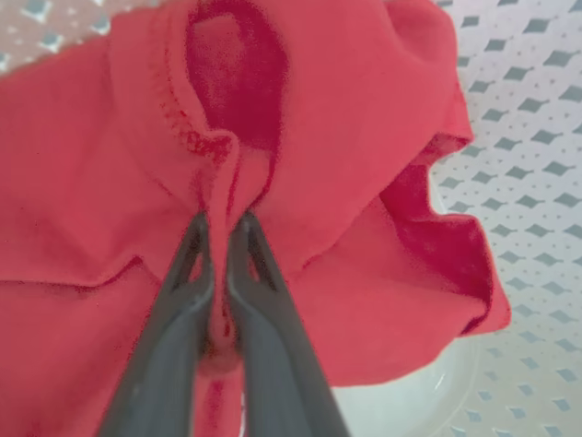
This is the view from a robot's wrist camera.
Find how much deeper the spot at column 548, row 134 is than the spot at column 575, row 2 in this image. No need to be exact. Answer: ~1 inch
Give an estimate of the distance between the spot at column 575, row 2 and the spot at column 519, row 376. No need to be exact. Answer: ~6 inches
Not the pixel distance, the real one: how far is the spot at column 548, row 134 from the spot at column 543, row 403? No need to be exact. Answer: ~4 inches
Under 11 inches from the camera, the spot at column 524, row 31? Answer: yes
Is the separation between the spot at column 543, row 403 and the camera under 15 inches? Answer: yes
